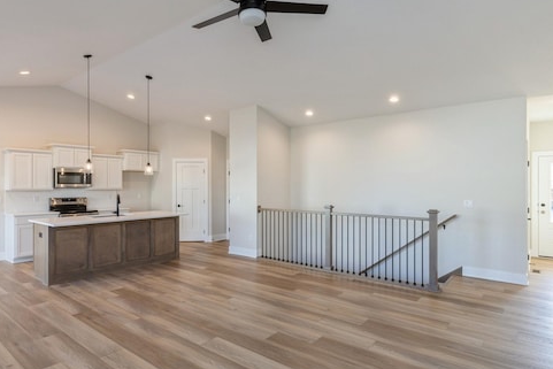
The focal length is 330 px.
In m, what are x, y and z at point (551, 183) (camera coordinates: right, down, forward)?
(5.45, -0.02, 7.08)

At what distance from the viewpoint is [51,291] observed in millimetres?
4339

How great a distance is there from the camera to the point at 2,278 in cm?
485

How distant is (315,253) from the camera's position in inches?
286

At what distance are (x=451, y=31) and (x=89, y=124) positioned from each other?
23.4ft

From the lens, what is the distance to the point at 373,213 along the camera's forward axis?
6.68 metres

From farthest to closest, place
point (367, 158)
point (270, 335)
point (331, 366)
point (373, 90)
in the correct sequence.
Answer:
point (367, 158)
point (373, 90)
point (270, 335)
point (331, 366)

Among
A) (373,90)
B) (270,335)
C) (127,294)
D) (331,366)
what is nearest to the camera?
(331,366)

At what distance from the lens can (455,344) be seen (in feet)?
10.3

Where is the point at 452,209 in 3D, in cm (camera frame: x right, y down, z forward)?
(296, 43, 589)

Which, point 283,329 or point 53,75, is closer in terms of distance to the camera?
point 283,329

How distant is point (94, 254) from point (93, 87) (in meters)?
3.63

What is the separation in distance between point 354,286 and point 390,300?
2.07ft

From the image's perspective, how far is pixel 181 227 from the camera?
843cm

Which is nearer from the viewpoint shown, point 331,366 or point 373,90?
point 331,366

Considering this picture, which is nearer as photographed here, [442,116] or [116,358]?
[116,358]

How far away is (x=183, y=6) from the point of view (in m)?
3.82

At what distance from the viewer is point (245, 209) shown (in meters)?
6.79

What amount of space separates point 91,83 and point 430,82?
6.16 m

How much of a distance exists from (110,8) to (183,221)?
565 centimetres

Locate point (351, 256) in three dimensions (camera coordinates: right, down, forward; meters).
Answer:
(1.53, 1.51, 7.07)

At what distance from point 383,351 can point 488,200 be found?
372cm

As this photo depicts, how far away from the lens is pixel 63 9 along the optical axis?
11.4ft
